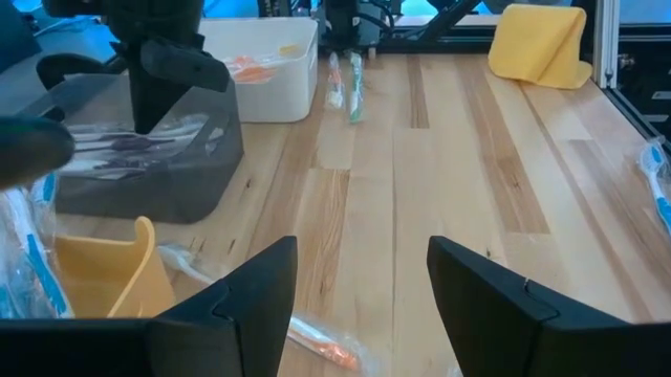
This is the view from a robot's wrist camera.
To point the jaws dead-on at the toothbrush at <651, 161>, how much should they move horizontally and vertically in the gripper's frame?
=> 11.3 in to the right, 1.1 in down
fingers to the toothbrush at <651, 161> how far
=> 14.2 in
